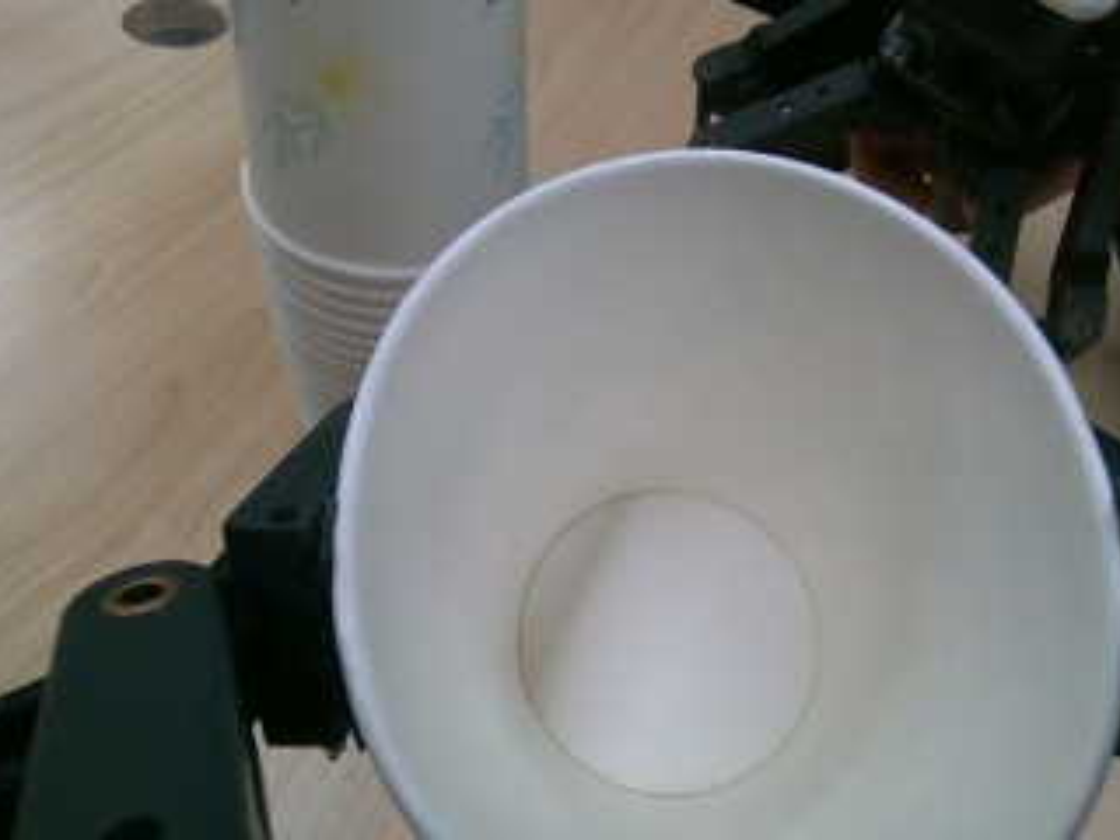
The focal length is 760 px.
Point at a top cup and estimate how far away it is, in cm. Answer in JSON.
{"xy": [383, 78], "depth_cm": 14.2}
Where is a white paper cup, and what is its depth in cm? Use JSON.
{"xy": [733, 614], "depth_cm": 11.3}
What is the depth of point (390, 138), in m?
0.150
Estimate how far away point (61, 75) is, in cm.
34.8
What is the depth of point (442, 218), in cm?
16.7
